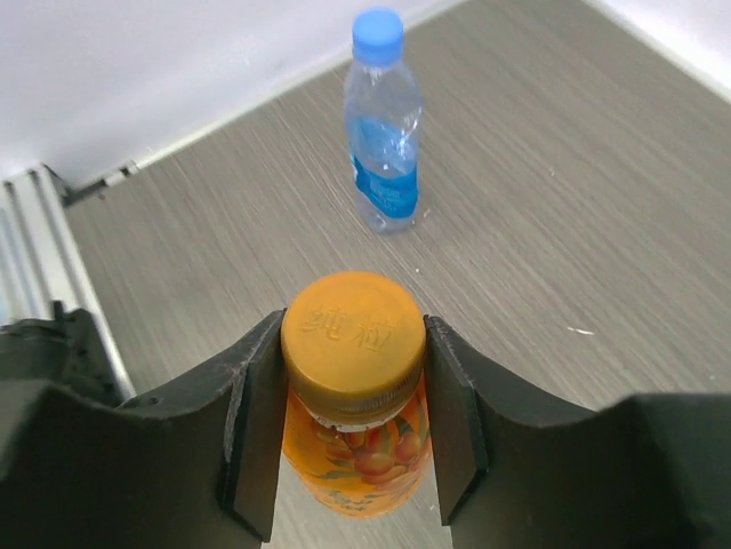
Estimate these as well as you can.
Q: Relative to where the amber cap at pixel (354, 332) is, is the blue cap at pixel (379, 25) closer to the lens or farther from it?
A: Farther
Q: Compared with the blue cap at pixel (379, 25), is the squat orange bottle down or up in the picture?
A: Down
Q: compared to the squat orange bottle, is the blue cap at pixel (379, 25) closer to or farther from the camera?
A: Farther
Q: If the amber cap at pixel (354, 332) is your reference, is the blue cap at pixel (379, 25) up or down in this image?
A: Up
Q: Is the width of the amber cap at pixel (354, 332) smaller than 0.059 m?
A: Yes
